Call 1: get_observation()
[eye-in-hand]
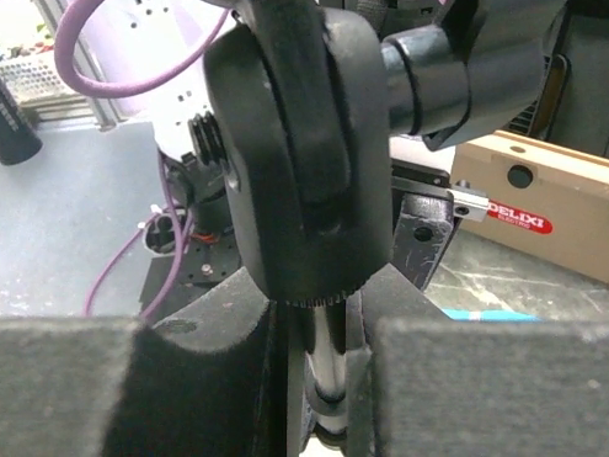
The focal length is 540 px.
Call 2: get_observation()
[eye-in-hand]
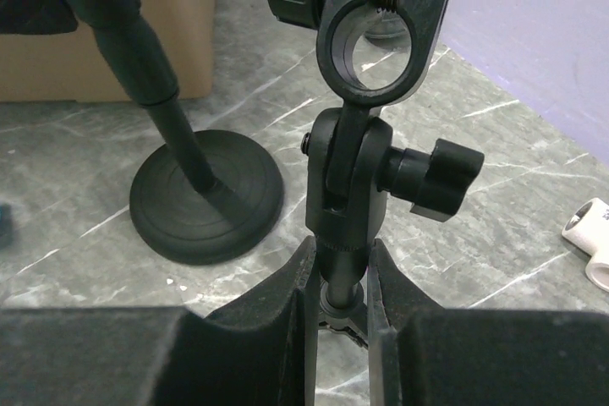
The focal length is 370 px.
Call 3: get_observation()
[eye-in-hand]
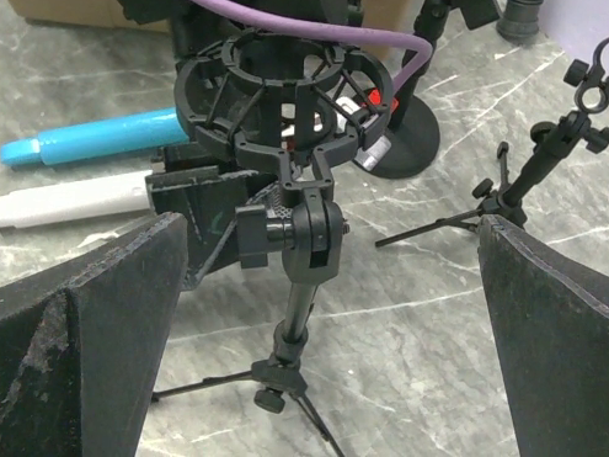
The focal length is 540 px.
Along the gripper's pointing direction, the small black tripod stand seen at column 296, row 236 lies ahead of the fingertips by 1.4 centimetres.
